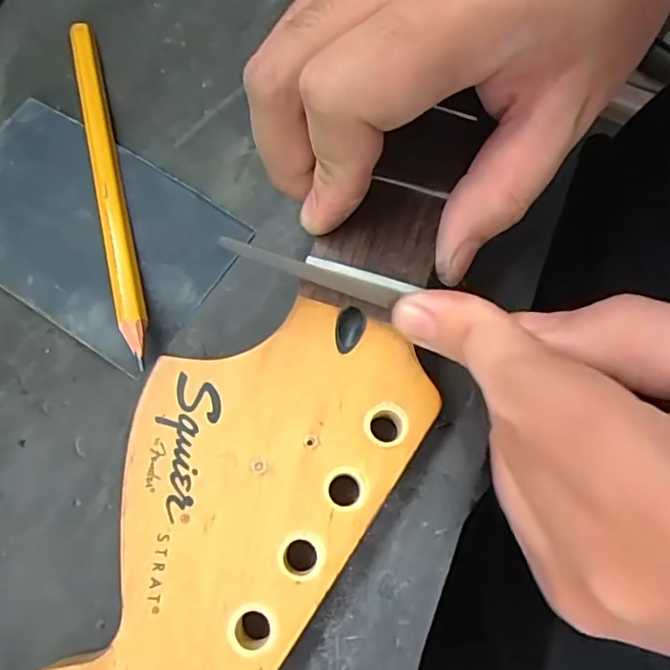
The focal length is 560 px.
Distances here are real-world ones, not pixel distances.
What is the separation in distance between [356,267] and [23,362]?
0.12 metres

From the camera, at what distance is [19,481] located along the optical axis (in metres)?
0.19

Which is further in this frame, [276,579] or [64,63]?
[64,63]

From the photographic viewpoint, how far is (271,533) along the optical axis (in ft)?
0.56

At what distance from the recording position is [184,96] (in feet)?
0.77

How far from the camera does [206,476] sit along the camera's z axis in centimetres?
17.5

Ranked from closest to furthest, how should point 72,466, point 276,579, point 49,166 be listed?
point 276,579, point 72,466, point 49,166

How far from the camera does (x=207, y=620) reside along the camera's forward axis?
0.536 ft

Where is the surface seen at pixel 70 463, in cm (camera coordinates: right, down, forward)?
(-9.0, 4.4, 19.1)

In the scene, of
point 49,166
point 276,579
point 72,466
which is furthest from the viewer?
point 49,166

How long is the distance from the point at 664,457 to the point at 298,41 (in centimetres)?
14.0

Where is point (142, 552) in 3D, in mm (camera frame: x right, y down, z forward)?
(-58, 65, 168)

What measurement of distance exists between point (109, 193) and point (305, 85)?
9.7 cm

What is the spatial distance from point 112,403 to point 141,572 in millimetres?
60

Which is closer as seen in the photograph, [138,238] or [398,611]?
[398,611]

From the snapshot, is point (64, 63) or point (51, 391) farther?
point (64, 63)

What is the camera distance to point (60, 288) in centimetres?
20.1

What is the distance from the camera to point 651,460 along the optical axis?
0.401ft

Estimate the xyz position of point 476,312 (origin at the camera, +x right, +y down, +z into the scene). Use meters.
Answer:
(0.040, -0.006, 0.158)

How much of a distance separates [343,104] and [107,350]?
11.9cm

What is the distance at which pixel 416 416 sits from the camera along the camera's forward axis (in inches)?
7.16

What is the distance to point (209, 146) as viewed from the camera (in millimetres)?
229

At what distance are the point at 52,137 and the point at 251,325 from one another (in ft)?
0.38
